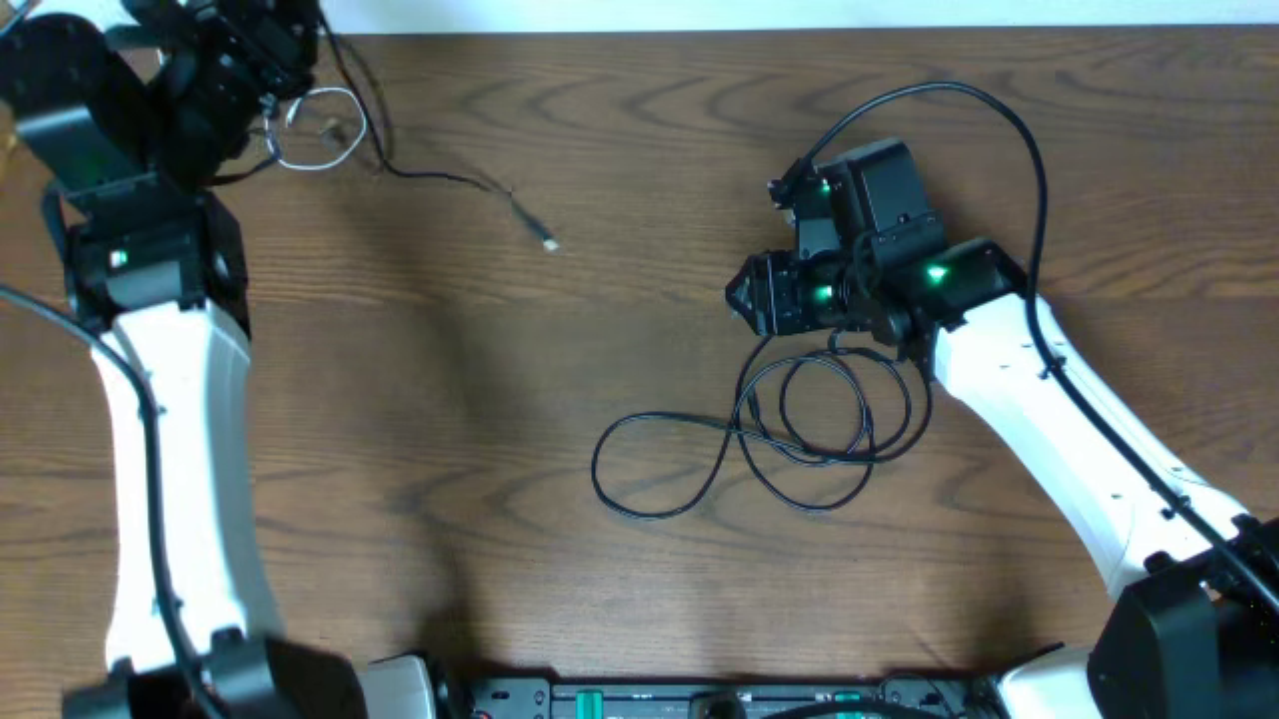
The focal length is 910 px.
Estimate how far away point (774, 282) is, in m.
0.70
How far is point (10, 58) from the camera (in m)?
0.44
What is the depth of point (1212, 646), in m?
0.41
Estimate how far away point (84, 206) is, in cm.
47.8
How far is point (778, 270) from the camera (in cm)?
70.3
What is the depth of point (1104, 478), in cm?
45.5
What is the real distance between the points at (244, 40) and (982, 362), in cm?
45.6
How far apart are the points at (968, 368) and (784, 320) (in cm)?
19.9
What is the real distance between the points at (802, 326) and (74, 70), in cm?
50.0
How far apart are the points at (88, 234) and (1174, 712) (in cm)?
60.1
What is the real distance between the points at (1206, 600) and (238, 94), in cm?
56.7
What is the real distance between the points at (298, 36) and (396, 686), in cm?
44.1
